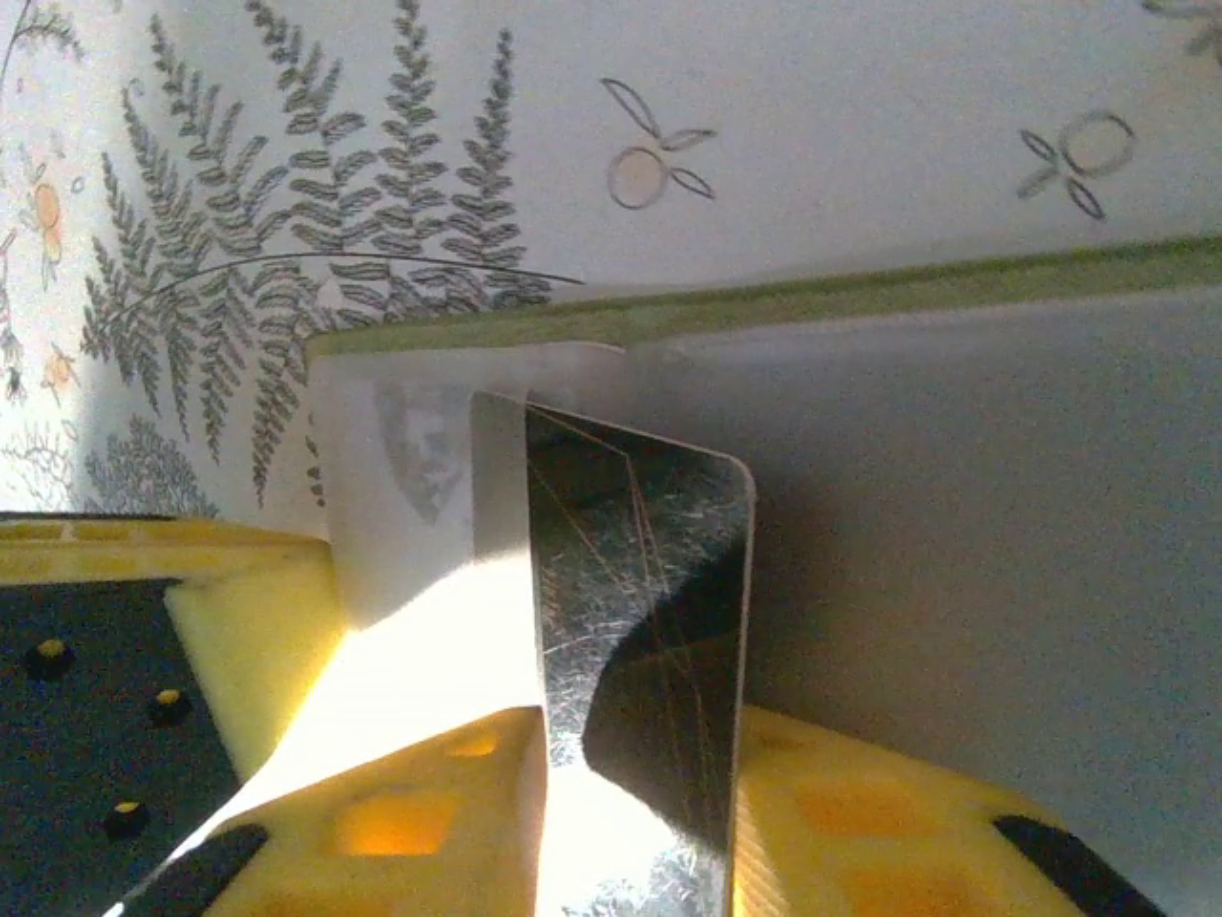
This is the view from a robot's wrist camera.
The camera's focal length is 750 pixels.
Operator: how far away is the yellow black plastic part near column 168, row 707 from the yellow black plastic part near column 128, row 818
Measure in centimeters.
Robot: roughly 1.7cm
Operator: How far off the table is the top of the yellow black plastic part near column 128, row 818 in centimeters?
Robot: Its top is 5.1cm up.
